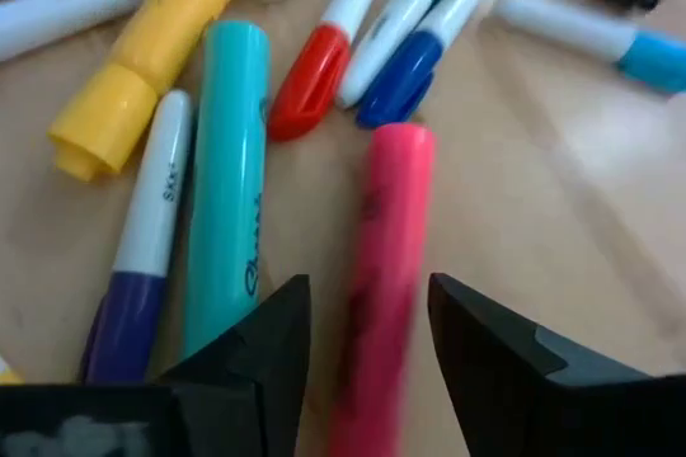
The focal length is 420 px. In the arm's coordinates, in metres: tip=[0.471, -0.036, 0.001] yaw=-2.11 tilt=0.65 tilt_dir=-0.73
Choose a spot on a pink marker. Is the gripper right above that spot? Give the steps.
Pink marker: at (381, 259)
Where the gripper would land: (377, 298)
Gap right in the picture ≈ -0.001 m
Gap up in the picture ≈ 0.009 m
Picture right, in the arm's axes = (cos(yaw), sin(yaw)) = (cos(-2.11), sin(-2.11)) = (-0.513, -0.858)
Picture up, in the arm's axes = (-sin(yaw), cos(yaw)) = (0.858, -0.513)
Move = gap right × picture right + gap up × picture up = -0.001 × (-0.513, -0.858) + 0.009 × (0.858, -0.513) = (0.008, -0.004) m
Target = tip + move = (0.471, -0.036) + (0.008, -0.004) = (0.479, -0.040) m
Length of the move = √(0.008² + (-0.004)²) = 0.009 m
Lined up (within 0.02 m)? 0.009 < 0.02, so yes
